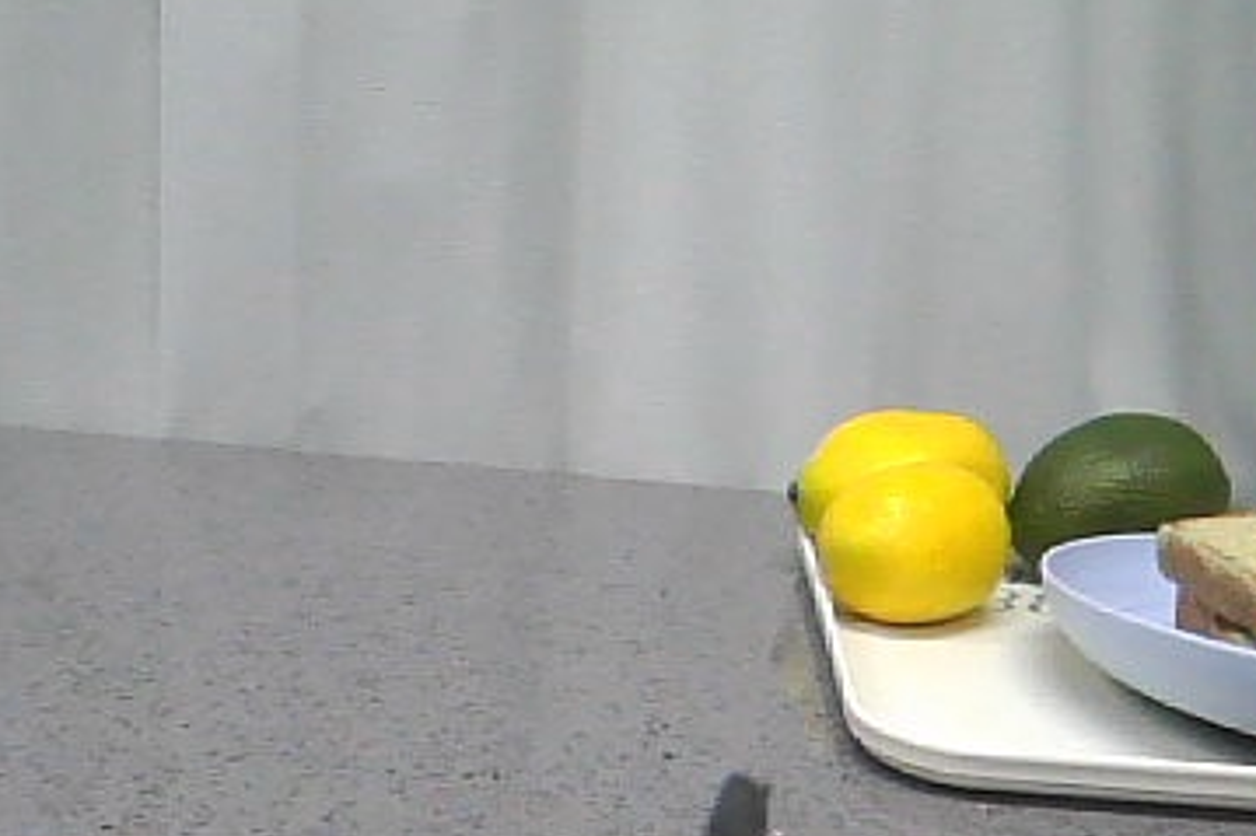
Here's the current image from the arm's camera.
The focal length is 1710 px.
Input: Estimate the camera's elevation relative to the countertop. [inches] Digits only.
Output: 6.7
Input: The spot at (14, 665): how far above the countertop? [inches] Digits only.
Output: 0.0
